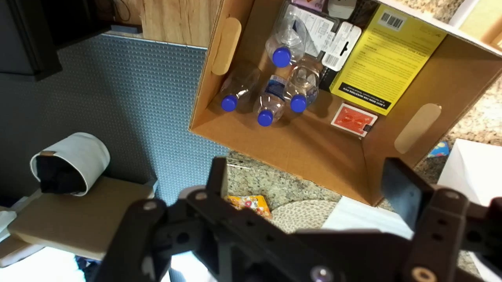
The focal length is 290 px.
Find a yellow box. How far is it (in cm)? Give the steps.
Pixel: (388, 59)
Opposite edges: (356, 43), (414, 78)
Span in the image = √((414 − 356)² + (78 − 43)²) = 68 px
Actual span ≈ 14.2 cm
Depth = focal length × actual span ÷ span in the image = 290 × 14.2 ÷ 68 = 60.6 cm
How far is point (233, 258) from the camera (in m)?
0.100
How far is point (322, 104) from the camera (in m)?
0.711
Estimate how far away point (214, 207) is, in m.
0.108
